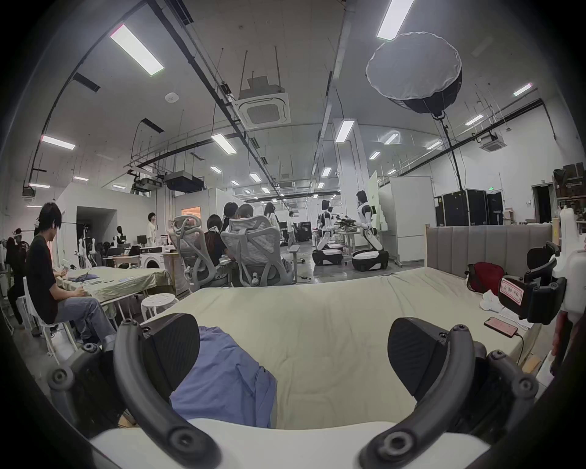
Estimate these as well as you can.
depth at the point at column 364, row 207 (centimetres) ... 304
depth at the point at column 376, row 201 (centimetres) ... 366
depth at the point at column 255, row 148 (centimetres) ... 720
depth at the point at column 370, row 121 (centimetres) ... 563
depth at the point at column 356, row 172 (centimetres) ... 591
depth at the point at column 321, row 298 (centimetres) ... 100
